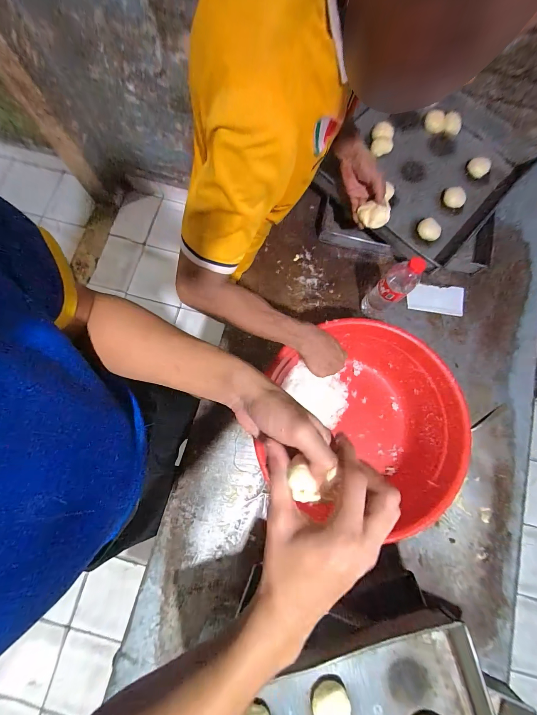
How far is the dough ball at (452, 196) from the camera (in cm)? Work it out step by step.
Endpoints: (442, 197), (466, 197)
True size ≈ 6.5 cm
Size in pixels = 466 - 442 = 24 px
Focal length ≈ 290 px
Distance = focal length * true size / size in pixels = 290 * 6.5 / 24 = 78.5 cm
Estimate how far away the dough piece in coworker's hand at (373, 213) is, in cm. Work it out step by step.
Endpoints: (356, 215), (390, 215)
True size ≈ 7.7 cm
Size in pixels = 390 - 356 = 34 px
Distance = focal length * true size / size in pixels = 290 * 7.7 / 34 = 65.7 cm
